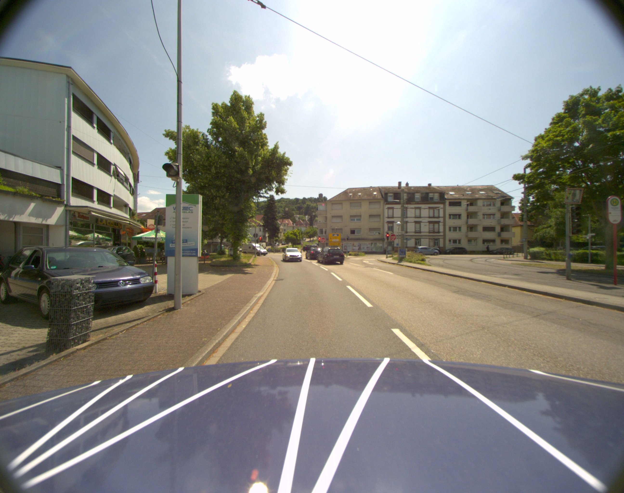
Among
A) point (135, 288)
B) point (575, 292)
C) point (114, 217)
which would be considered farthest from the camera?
point (114, 217)

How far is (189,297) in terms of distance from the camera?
6.58 metres

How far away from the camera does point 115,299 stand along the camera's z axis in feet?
15.0

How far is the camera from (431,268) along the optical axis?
50.0 ft

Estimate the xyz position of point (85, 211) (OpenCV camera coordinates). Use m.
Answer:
(-13.99, -2.31, 13.45)

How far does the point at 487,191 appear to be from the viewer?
49.5 metres

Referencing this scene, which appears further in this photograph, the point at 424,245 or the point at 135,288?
the point at 424,245

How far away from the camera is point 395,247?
48.5m

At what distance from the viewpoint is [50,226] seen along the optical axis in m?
12.8

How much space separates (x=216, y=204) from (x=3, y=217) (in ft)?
31.1

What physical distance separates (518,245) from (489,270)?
48472mm

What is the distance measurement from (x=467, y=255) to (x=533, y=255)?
1354 cm

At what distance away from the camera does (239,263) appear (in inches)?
682

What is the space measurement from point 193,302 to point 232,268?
9592mm

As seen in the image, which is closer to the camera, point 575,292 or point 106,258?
point 106,258

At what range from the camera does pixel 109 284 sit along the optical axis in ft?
15.4

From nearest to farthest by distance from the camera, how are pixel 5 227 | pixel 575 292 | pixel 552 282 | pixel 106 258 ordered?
pixel 106 258, pixel 575 292, pixel 552 282, pixel 5 227

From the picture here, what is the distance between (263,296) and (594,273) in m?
19.3

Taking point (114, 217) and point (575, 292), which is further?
point (114, 217)

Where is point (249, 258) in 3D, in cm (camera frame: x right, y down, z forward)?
(-698, 102, 2395)

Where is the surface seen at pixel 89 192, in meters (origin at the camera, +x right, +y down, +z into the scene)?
(-15.63, -3.95, 15.34)

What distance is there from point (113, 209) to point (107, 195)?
1.26 meters

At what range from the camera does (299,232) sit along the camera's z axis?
7628cm
